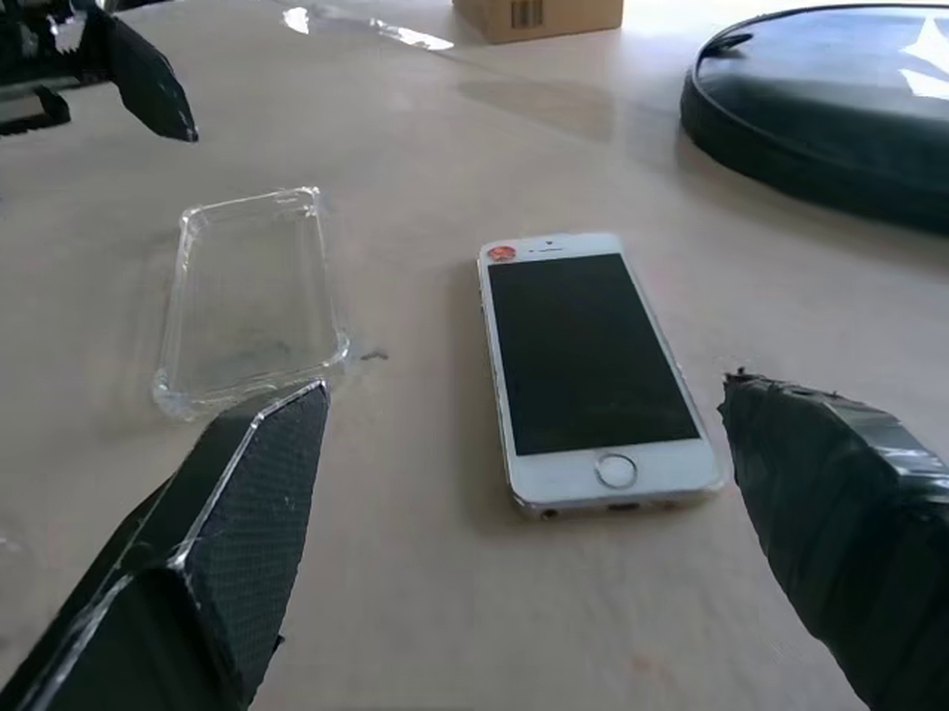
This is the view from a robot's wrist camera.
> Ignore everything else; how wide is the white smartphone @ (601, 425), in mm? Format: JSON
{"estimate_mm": 55}
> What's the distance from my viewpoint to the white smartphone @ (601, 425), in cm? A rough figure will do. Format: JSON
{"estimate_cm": 16}
